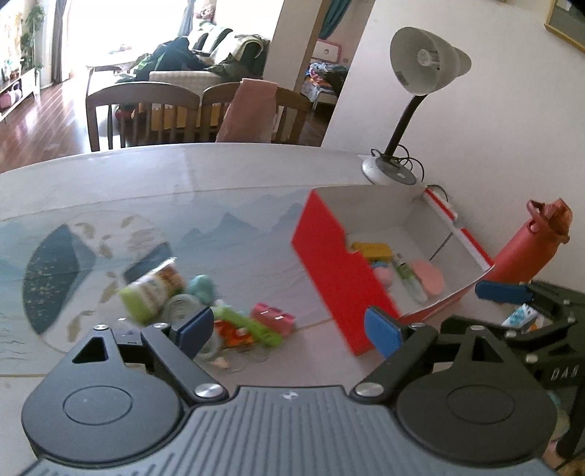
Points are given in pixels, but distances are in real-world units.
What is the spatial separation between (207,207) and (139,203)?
11.7 cm

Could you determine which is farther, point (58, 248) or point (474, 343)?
point (58, 248)

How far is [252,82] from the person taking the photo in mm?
886

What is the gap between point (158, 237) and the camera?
1.208ft

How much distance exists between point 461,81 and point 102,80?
3.200 m

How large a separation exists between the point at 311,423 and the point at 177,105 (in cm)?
98.8

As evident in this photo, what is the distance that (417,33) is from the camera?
0.338m

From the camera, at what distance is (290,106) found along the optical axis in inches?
39.54

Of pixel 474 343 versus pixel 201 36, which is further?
pixel 201 36

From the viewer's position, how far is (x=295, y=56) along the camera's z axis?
5.576 ft

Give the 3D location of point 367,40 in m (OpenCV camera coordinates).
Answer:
(0.317, -0.840, 0.863)

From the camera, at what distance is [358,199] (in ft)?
1.375

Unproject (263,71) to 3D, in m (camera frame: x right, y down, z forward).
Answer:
(-0.196, -1.265, 1.715)

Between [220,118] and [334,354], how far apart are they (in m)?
0.944

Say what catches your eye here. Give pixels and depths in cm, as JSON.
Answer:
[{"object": "green-capped jar", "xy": [153, 289], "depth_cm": 26.8}]

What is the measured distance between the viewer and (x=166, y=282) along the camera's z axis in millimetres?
281

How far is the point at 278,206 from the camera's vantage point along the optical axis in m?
0.485
